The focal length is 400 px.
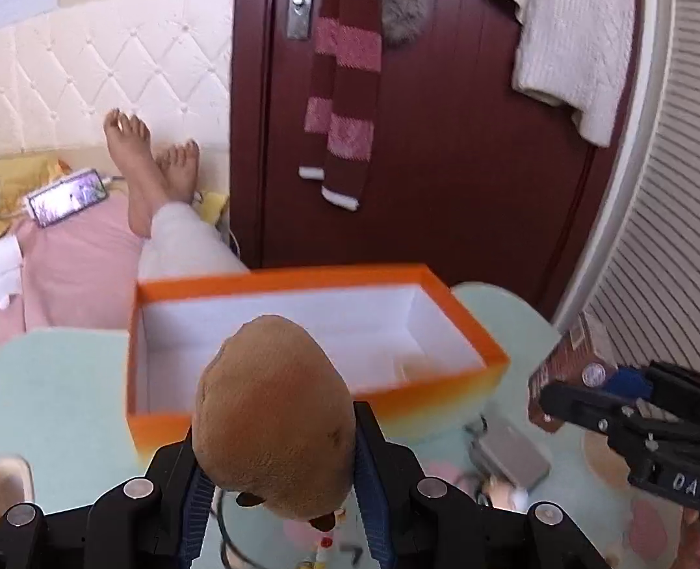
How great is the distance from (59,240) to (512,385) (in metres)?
0.706

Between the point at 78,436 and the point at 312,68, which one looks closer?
the point at 78,436

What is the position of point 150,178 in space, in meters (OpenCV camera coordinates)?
(-0.286, -0.161, 0.520)

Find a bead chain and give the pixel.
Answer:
(316, 558)

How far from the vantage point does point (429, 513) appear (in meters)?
0.067

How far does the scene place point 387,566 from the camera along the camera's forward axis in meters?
0.061

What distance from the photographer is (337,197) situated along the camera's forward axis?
68.6cm

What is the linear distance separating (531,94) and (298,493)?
0.767 meters

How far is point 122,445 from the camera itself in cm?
20.8

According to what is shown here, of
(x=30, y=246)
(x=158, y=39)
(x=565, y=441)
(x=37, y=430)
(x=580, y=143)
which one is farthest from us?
(x=580, y=143)

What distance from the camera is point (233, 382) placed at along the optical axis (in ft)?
0.261

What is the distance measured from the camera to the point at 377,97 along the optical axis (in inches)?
24.32

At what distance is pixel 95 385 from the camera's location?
24.2 cm

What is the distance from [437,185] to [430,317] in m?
0.496

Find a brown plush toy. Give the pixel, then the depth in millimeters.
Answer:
(274, 415), 80 millimeters

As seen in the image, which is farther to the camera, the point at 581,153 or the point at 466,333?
the point at 581,153

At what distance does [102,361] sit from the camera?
0.859 feet

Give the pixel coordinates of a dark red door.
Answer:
[446, 136]

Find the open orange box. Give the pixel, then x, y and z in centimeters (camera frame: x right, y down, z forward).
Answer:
[440, 389], at (5.6, 6.2, 23.3)

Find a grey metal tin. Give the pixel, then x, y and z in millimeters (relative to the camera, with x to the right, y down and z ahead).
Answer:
[511,448], at (116, 109, 246)

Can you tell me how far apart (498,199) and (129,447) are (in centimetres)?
77.7

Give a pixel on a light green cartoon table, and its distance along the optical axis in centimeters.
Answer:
(56,396), 22.3 centimeters

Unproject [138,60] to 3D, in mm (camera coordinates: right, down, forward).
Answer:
(-385, -446, 607)
